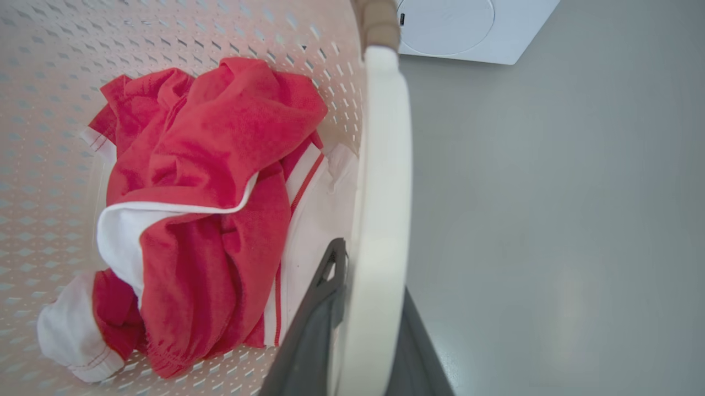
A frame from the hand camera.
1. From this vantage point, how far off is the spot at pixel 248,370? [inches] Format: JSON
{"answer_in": 6.4}
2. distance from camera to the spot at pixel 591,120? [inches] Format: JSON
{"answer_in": 7.6}
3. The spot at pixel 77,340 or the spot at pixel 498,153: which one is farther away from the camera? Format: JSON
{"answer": "spot at pixel 498,153"}
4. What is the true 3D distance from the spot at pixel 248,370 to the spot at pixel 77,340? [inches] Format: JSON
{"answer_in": 3.5}
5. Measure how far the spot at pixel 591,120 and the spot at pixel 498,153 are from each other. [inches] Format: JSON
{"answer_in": 2.7}
